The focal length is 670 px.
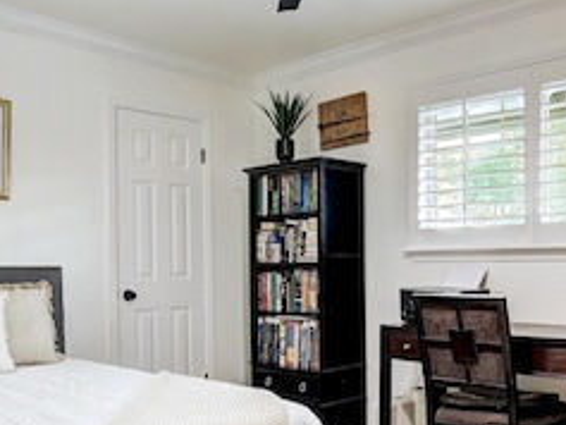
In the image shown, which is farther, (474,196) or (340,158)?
(340,158)

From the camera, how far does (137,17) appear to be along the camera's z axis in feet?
13.1

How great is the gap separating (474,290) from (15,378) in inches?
86.9

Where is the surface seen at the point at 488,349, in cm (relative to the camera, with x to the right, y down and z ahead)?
(86, 57, 267)

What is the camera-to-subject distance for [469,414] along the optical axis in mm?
2755

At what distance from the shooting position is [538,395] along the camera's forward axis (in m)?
2.93

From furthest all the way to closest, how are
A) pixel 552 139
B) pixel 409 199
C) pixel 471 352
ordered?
1. pixel 409 199
2. pixel 552 139
3. pixel 471 352

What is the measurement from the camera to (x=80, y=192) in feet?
13.8

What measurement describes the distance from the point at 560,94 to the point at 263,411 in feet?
7.31

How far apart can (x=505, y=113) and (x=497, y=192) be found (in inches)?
16.5

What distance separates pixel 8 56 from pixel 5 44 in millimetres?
62

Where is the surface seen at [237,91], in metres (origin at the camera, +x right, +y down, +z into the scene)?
(-0.28, -0.84, 5.00)

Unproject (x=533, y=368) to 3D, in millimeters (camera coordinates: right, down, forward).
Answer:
(1070, 666, 2696)

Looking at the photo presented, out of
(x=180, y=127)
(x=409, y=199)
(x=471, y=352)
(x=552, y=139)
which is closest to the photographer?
(x=471, y=352)

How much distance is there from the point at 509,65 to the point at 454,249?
40.4 inches

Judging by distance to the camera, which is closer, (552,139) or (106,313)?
(552,139)

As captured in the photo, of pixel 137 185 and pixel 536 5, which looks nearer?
pixel 536 5

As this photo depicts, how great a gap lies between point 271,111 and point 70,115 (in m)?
1.36

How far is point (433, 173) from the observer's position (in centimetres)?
386

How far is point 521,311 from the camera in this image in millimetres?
3358

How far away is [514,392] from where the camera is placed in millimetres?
2583

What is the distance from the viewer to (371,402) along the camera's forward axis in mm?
4120

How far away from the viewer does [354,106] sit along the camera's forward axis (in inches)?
171
